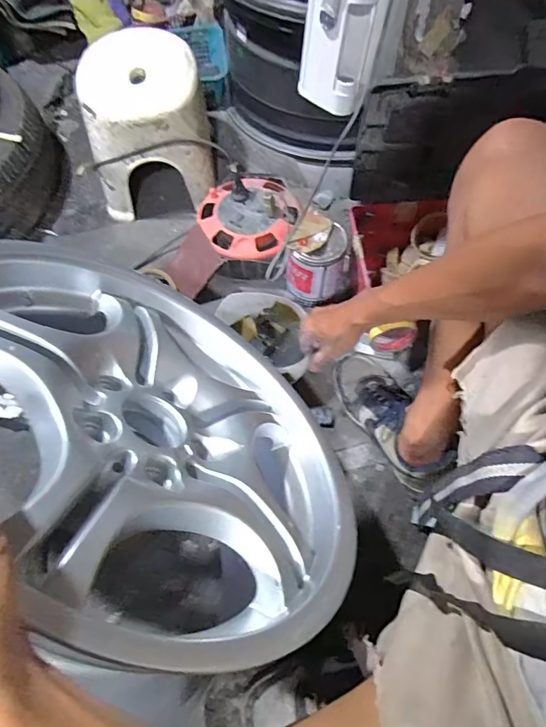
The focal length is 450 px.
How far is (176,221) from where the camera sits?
0.932 meters

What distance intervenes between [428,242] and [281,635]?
68.8cm

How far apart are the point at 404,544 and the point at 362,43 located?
69.2 centimetres

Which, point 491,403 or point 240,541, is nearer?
point 240,541

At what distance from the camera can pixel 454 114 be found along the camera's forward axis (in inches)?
25.01

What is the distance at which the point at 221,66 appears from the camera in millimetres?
1077

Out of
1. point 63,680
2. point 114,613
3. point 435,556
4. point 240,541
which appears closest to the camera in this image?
point 63,680

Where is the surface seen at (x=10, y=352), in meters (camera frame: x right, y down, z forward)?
(-0.212, -0.009, 0.362)

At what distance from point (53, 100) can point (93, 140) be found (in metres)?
0.415

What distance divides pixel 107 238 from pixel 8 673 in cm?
87.6

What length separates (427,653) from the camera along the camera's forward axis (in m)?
0.343

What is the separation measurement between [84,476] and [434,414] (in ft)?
1.459

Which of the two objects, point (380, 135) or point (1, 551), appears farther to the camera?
point (380, 135)

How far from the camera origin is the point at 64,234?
3.032ft

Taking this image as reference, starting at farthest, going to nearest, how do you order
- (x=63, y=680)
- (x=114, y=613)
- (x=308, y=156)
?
(x=308, y=156)
(x=114, y=613)
(x=63, y=680)

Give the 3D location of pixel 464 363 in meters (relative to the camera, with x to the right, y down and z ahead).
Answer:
(0.216, 0.000, 0.503)

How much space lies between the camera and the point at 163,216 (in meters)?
0.980

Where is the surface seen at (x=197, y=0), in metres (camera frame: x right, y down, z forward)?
(-0.182, -0.873, 1.074)

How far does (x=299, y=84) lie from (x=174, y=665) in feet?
2.296

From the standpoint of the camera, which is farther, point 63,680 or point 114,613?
point 114,613

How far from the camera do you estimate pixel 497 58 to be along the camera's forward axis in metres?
1.129

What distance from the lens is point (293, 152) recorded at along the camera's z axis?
1.017 meters

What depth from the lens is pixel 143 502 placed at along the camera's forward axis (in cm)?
34.6
